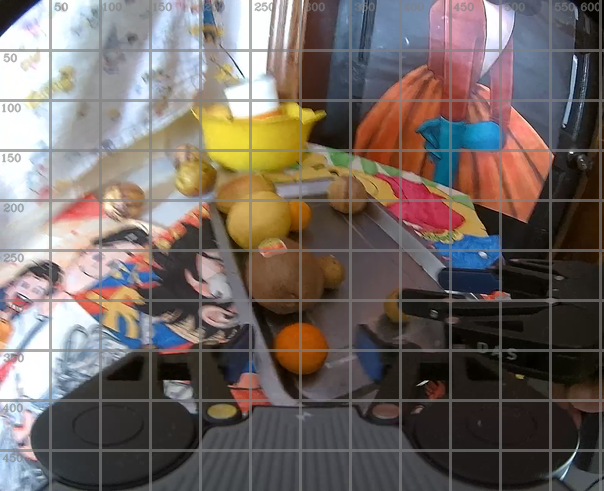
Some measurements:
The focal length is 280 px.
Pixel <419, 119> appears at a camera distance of 25.0 in.
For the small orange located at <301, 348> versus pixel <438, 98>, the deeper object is pixel <438, 98>.
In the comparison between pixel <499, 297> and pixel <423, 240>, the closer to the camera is pixel <499, 297>.
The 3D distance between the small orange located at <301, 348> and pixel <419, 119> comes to 27.9 in.
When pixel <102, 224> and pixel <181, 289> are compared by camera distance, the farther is pixel <102, 224>.
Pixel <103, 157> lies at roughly 11.1 in from the camera.
